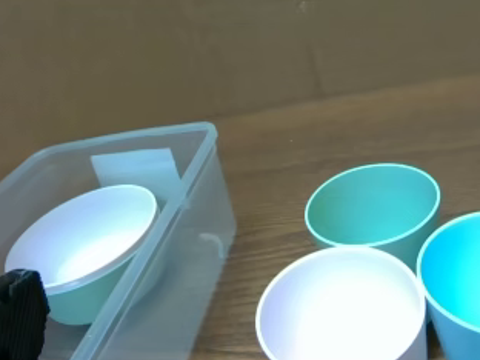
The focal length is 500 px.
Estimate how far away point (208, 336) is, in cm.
34.1
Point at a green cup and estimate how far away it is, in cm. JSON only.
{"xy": [374, 205], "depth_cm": 32.6}
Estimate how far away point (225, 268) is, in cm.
39.9
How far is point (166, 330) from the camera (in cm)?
29.7
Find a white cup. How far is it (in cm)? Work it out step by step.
Location: (343, 303)
Edge pixels: (256, 320), (425, 320)
Span in pixels = 425 - 256 = 169 px
Physical span: about 7.4 cm
Depth = focal length * physical span / span in pixels = 500 * 7.4 / 169 = 21.9 cm
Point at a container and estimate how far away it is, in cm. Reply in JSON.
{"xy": [120, 356], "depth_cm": 24.8}
